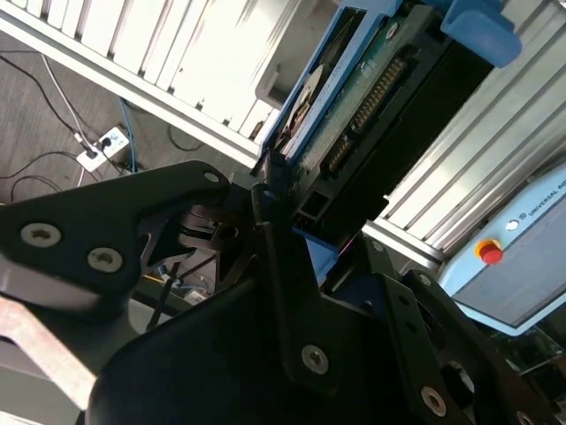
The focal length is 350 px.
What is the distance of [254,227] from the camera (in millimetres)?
101

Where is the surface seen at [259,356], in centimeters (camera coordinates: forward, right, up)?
(6.8, -0.4, -2.8)

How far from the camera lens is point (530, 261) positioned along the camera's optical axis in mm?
544

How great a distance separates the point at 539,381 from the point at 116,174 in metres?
2.441

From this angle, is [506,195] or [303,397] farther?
[506,195]

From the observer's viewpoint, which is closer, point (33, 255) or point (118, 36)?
point (33, 255)

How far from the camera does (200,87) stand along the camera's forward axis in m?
0.447

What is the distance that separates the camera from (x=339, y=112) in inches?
4.86

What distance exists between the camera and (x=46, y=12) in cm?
40.6

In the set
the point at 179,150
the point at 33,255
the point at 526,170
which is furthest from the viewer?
the point at 179,150

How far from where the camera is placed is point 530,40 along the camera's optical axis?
410 mm

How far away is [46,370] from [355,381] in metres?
0.059

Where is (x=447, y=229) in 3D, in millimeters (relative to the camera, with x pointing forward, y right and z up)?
(556, 263, -30)

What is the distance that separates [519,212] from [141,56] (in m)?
0.548

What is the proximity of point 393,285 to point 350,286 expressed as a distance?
1.8 cm

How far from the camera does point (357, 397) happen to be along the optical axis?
0.068m

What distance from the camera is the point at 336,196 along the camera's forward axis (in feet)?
0.386

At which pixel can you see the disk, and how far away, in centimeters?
(354, 106), 11.2 centimeters
